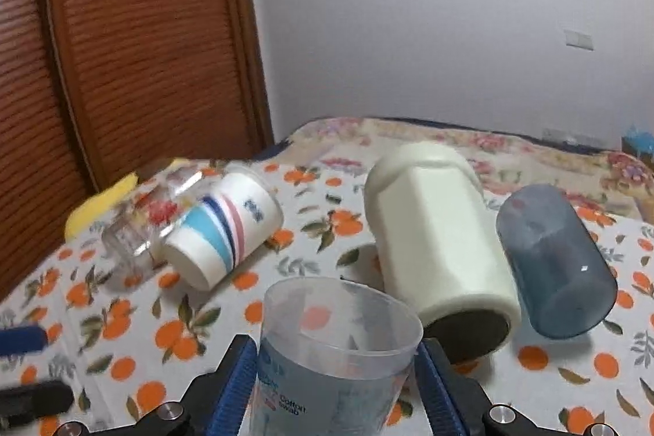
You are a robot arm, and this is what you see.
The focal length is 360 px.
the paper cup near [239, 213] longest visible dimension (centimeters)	9.6
